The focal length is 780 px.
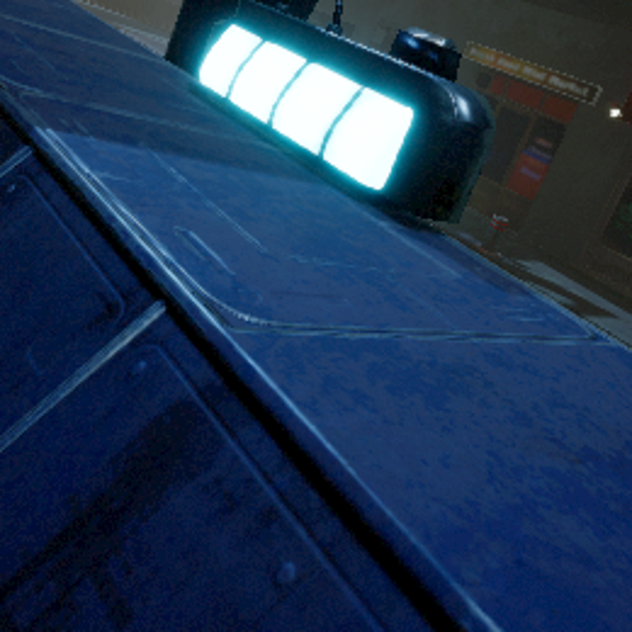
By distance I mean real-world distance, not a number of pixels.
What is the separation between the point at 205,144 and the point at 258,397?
1.30 meters

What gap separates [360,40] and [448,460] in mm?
17126

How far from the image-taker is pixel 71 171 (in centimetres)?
151

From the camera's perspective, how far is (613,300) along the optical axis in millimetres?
12569

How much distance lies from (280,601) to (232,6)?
3710 millimetres

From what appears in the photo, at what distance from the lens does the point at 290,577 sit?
906 millimetres

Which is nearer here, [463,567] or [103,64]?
[463,567]

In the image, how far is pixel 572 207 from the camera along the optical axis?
43.6 feet

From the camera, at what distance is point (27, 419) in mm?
1173

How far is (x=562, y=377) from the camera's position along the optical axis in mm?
1551

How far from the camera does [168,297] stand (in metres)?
1.21

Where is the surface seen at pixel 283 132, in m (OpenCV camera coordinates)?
(-0.11, -0.61, 2.51)

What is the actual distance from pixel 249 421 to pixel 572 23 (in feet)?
46.1

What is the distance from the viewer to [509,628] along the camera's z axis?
0.82 metres

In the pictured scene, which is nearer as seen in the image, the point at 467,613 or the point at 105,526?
the point at 467,613

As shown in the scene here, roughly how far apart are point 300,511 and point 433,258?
116cm

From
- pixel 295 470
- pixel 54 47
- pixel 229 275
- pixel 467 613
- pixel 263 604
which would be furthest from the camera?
pixel 54 47

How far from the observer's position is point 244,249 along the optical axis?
1.49 meters

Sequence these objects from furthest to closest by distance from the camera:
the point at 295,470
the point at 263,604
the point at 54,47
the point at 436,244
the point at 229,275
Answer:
the point at 54,47 > the point at 436,244 > the point at 229,275 > the point at 295,470 > the point at 263,604

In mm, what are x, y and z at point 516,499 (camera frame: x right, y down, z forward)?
(243, 212, 1049)

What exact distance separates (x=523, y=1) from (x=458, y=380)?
14238 millimetres

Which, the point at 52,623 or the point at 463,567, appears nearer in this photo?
the point at 463,567

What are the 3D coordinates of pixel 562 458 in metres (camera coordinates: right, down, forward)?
(0.35, 0.19, 1.22)
